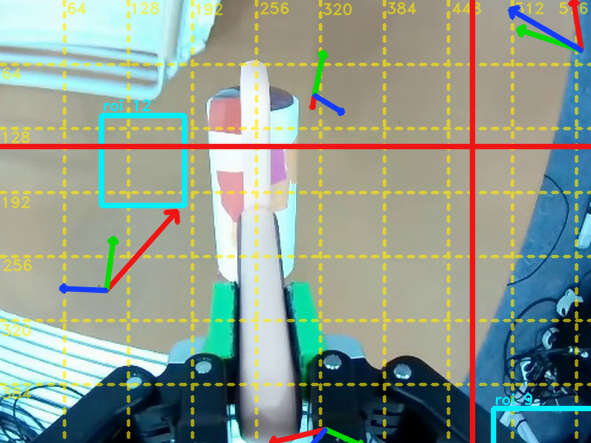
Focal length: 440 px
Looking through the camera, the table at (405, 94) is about forty-three centimetres away.
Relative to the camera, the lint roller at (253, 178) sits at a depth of eighteen centimetres.
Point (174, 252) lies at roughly forty-seven centimetres from the camera.
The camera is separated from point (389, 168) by forty-five centimetres.
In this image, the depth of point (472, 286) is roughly forty-nine centimetres.
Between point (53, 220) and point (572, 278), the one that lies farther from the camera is point (572, 278).
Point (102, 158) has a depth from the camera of forty-four centimetres.
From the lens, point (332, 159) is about forty-five centimetres away.
